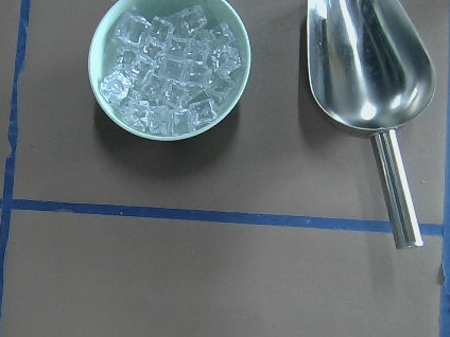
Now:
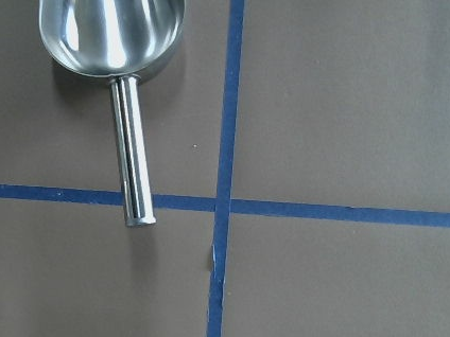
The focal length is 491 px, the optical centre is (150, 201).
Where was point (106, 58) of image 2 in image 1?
[366, 114]
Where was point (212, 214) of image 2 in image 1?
[441, 238]
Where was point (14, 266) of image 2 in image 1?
[270, 281]
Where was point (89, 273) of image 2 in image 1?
[336, 287]
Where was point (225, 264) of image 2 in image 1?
out of view
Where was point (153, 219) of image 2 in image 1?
[421, 243]
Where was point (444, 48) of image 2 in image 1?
out of view
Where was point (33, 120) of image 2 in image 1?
[284, 161]
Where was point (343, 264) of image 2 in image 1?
out of view
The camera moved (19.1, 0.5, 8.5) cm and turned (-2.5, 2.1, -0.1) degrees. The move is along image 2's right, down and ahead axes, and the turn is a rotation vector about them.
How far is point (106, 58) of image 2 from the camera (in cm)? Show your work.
In image 1: (366, 114)
Lens distortion: small
Without the rotation = (366, 114) rotated by (2.5, -2.1, 0.1) degrees = (347, 94)
Parallax in x = 347 - 106 = 241 px
Pixels from centre = 347 - 150 = 197 px
Depth = (focal length * move right - pixels from centre * move ahead) / parallax = (491 * 19.1 - 197 * 8.5) / 241 = (9378.1 - 1674.5) / 241 = 7703.6 / 241 = 32.0 cm
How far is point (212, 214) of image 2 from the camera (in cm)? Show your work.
In image 1: (441, 238)
Lens distortion: small
Without the rotation = (441, 238) rotated by (2.5, -2.1, 0.1) degrees = (417, 216)
Parallax in x = 417 - 212 = 205 px
Pixels from centre = 417 - 150 = 267 px
Depth = (focal length * move right - pixels from centre * move ahead) / parallax = (491 * 19.1 - 267 * 8.5) / 205 = (9378.1 - 2269.5) / 205 = 7108.6 / 205 = 34.7 cm
